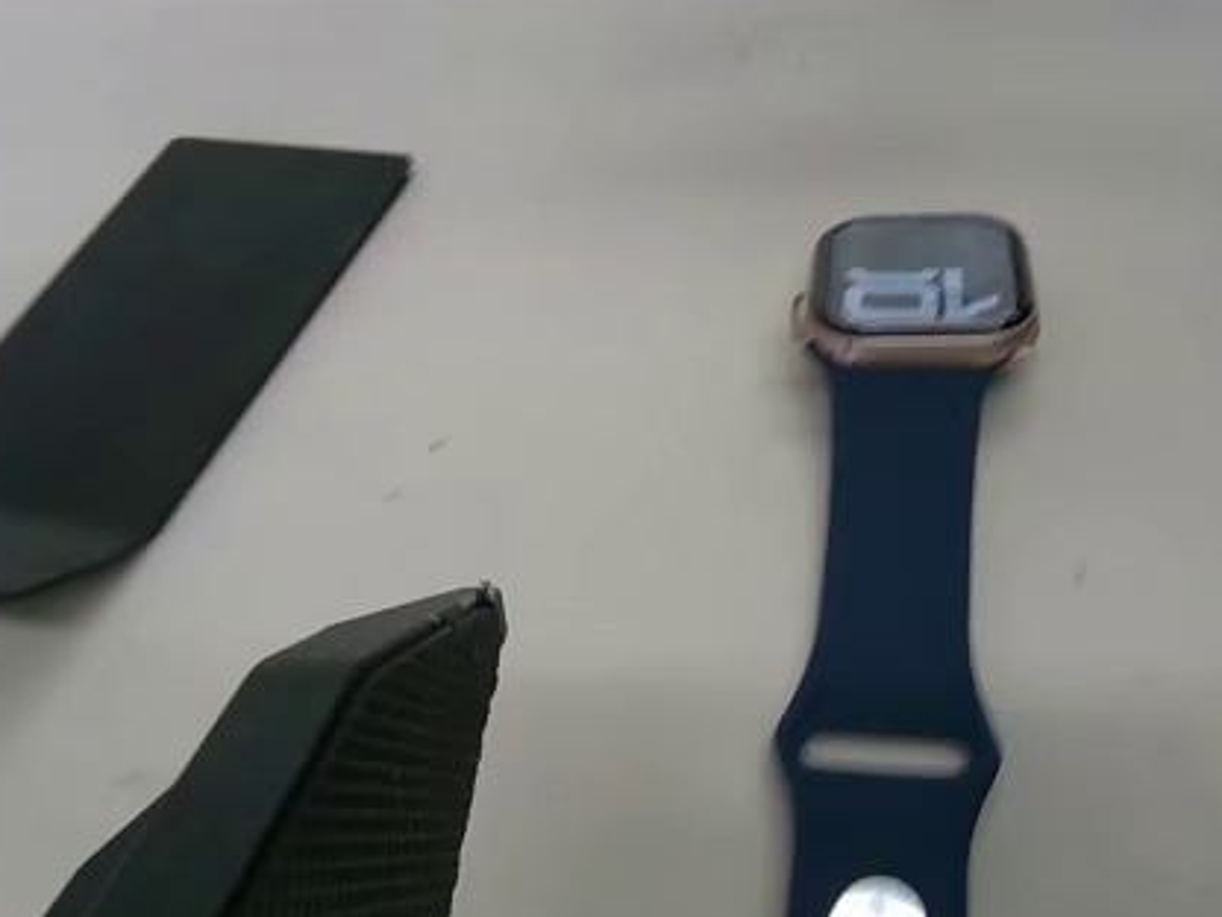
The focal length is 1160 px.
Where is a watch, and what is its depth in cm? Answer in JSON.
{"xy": [912, 318], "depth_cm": 18.3}
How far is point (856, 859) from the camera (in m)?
0.137
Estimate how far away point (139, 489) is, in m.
0.191
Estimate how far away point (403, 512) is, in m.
0.183
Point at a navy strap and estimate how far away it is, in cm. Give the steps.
Pixel: (894, 665)
Endpoints: (797, 692), (976, 692)
Size in the image = 976 - 797 = 179 px
Actual size ≈ 2.4 cm
Distance from the camera = focal length * actual size / size in the image = 1160 * 2.4 / 179 = 15.6 cm
